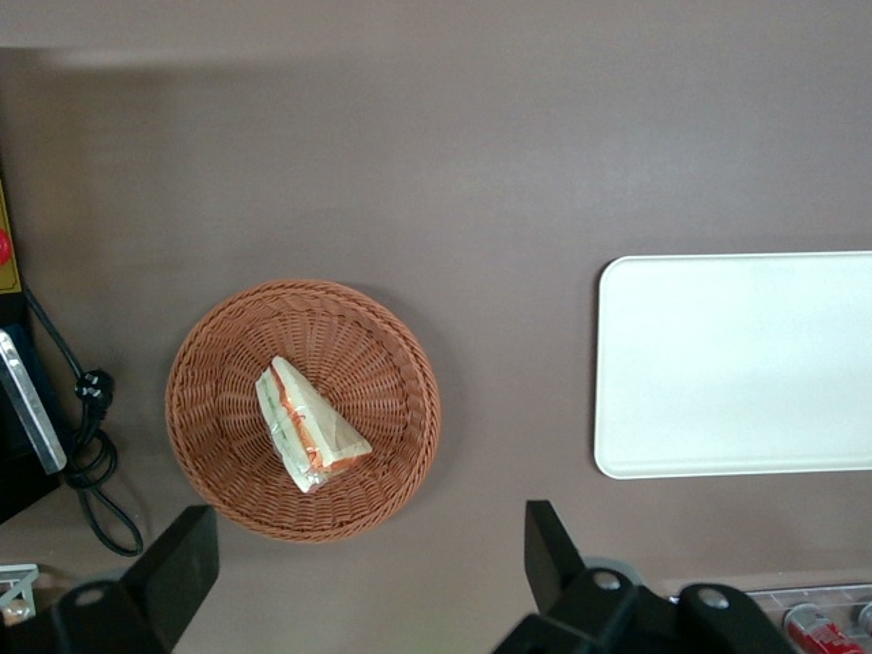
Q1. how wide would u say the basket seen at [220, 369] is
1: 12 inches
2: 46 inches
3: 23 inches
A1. 1: 12 inches

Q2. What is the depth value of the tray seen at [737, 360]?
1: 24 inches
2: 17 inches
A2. 1: 24 inches

